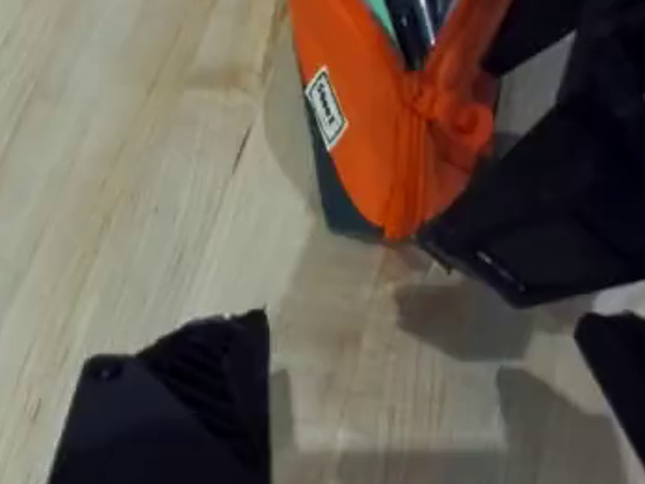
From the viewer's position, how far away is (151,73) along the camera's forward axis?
1.316 ft

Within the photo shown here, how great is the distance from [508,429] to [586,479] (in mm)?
38

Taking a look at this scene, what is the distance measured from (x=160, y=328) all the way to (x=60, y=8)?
225 millimetres

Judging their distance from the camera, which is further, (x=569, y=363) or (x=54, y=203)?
(x=54, y=203)

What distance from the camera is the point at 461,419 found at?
316mm

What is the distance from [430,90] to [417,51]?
0.080 m

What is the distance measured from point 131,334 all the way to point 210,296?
0.045m

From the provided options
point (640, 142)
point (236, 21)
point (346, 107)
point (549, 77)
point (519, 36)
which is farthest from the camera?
point (236, 21)

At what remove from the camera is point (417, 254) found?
34.9 centimetres

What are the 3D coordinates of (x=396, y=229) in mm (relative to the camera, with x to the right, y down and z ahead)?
(34, -5, 319)

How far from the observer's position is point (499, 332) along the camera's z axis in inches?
13.04

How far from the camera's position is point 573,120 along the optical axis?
19.8 cm

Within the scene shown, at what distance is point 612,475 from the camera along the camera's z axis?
304 millimetres

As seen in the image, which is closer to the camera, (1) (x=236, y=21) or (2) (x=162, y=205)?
(2) (x=162, y=205)

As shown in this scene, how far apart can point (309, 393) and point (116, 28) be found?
254 millimetres

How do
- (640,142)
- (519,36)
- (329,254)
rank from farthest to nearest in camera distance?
(329,254)
(519,36)
(640,142)

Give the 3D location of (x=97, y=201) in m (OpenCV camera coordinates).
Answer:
(-0.125, -0.022, 0.370)

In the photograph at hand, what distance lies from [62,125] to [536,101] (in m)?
0.268

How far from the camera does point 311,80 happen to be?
0.344m

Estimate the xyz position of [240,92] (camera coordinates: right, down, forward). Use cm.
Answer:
(-4.7, -8.6, 39.2)

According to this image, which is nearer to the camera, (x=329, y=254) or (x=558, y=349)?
(x=558, y=349)

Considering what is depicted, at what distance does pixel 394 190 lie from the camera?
1.006 ft

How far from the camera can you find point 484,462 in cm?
30.8
